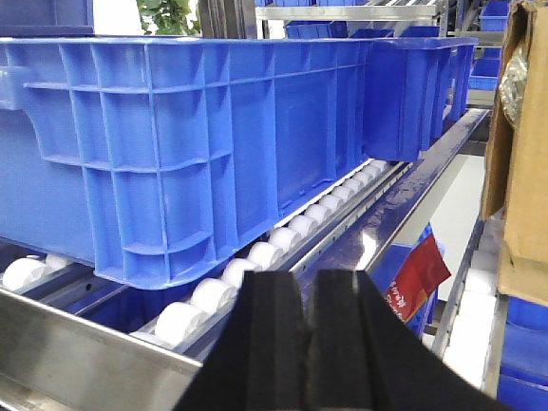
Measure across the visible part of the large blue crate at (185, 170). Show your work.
Physical span ≈ 16.0 cm
Opposite edges: (185, 39), (185, 282)
Span in pixels = 282 - 39 = 243 px
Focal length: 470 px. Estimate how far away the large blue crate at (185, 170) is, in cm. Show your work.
Depth = focal length · physical span / span in pixels = 470 · 16.0 / 243 = 30.9 cm
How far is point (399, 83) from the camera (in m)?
0.637
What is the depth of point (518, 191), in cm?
30.5
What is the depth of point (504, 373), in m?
0.893
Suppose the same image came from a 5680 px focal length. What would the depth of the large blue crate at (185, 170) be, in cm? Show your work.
Depth = focal length · physical span / span in pixels = 5680 · 16.0 / 243 = 374.0 cm
